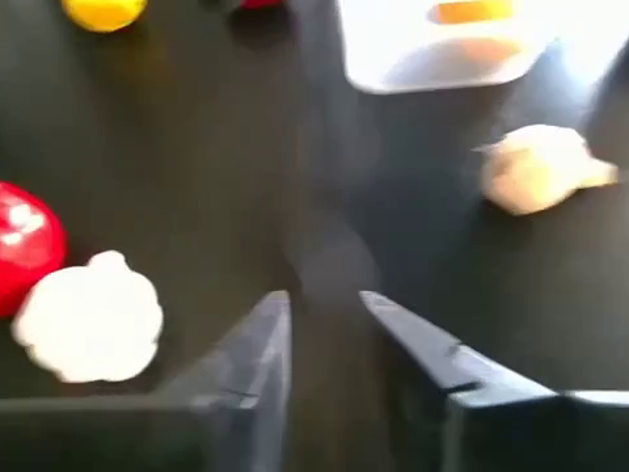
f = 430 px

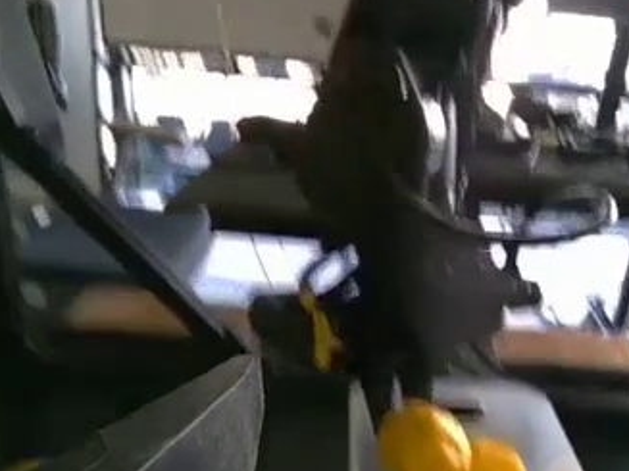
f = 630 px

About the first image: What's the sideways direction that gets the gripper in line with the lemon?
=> Left.
